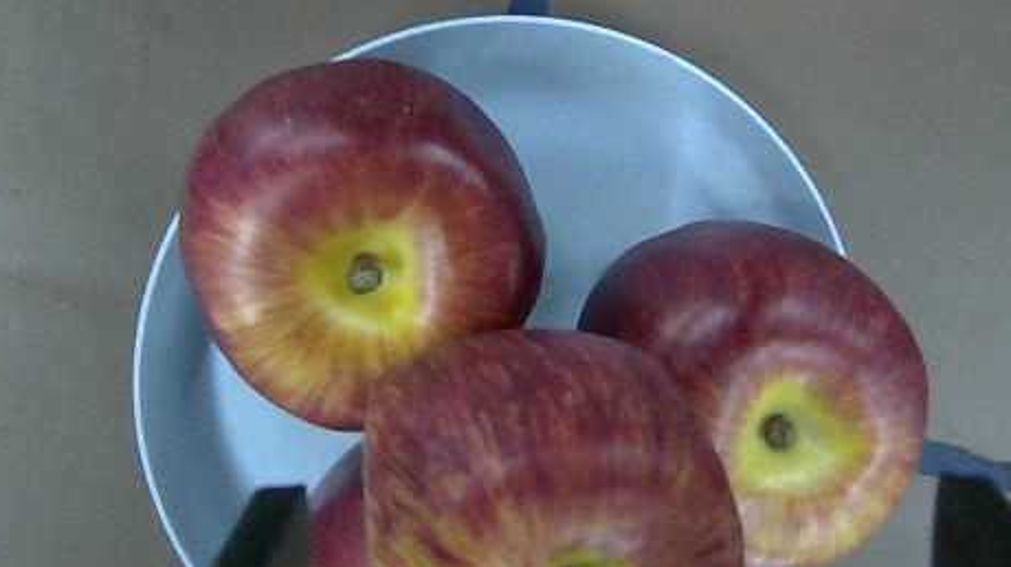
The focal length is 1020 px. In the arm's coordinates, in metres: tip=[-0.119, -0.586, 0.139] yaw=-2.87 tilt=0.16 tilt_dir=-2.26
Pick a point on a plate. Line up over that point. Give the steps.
Plate: at (669, 124)
Where the gripper would land: (616, 506)
Error right in the image ≈ 0.035 m
Error up in the image ≈ 0.060 m
Image right, in the arm's axes = (cos(yaw), sin(yaw)) = (cos(-2.87), sin(-2.87)) = (-0.963, -0.268)
Image up, in the arm's axes = (-sin(yaw), cos(yaw)) = (0.268, -0.963)
Move = error right * image right + error up * image up = 0.035 * (-0.963, -0.268) + 0.060 * (0.268, -0.963) = (-0.018, -0.067) m
New position = tip + move = (-0.119, -0.586) + (-0.018, -0.067) = (-0.137, -0.653) m
Length of the move = sqrt((-0.018)^2 + (-0.067)^2) = 0.069 m
Lined up before the move (within 0.02 m)? 0.069 >= 0.02, so no
